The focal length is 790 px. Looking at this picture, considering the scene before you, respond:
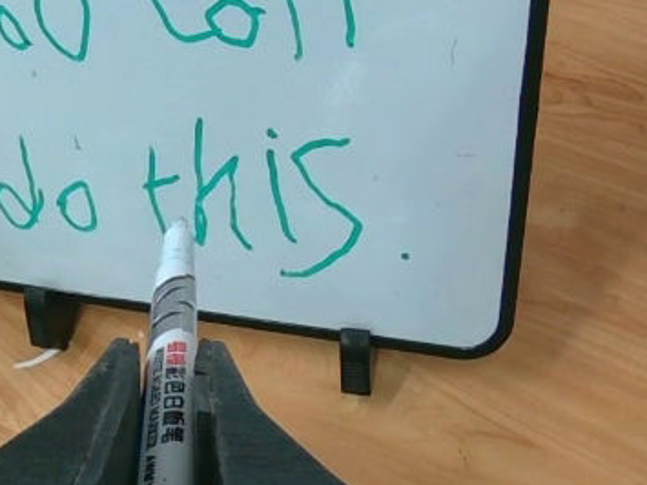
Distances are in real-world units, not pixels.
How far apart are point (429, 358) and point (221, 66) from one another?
0.162 metres

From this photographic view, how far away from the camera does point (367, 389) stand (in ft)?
1.131

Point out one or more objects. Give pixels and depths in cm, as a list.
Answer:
- grey marker [164, 369]: 13.2 cm

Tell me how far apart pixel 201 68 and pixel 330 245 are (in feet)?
0.293

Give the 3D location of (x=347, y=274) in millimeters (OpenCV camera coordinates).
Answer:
(9, 13, 335)

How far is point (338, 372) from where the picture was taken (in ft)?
1.212

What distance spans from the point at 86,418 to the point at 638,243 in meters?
0.334

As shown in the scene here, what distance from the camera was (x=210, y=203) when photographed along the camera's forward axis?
337 millimetres

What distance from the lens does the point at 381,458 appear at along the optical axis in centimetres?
34.9

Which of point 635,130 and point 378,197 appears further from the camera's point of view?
point 635,130

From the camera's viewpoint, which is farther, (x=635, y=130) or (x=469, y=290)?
(x=635, y=130)

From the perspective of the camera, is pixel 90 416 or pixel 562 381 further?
pixel 562 381

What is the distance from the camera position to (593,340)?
14.31 inches

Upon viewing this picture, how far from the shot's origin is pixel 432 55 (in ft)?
0.937

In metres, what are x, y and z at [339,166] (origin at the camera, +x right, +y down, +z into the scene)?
(0.005, -0.030, 0.314)

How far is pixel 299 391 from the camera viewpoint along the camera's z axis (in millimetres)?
368

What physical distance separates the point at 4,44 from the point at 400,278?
0.647 ft

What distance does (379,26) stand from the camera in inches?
11.23
